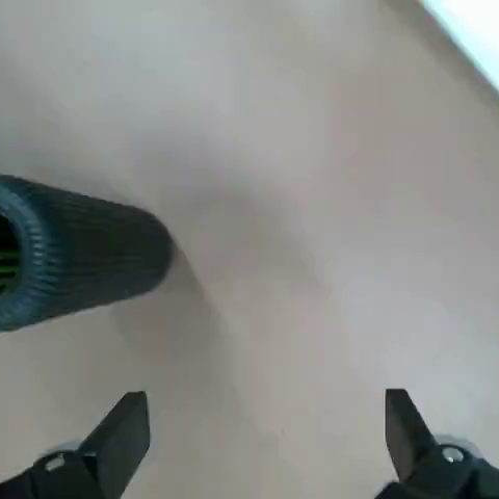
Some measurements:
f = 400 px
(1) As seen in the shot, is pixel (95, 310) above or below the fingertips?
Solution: In the shot, pixel (95, 310) is above the fingertips.
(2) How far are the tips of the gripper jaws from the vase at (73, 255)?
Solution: I'd put it at 180 millimetres.
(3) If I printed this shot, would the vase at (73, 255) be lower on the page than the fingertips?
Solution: No.
